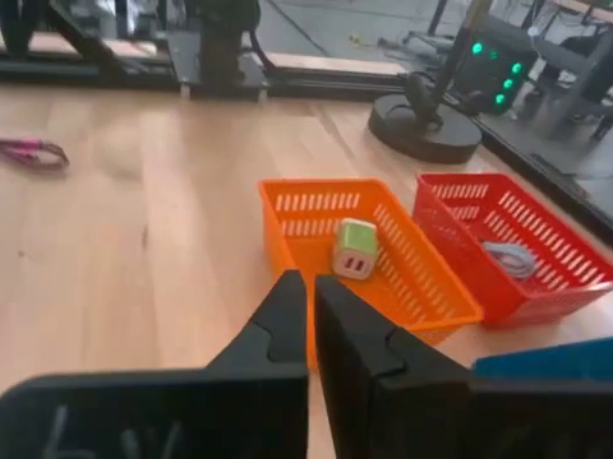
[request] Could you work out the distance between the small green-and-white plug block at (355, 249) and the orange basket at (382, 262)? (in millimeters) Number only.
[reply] 36
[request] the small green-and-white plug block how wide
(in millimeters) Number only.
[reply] 35
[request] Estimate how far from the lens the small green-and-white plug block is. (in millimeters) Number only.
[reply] 323
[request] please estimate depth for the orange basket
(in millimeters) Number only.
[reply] 345
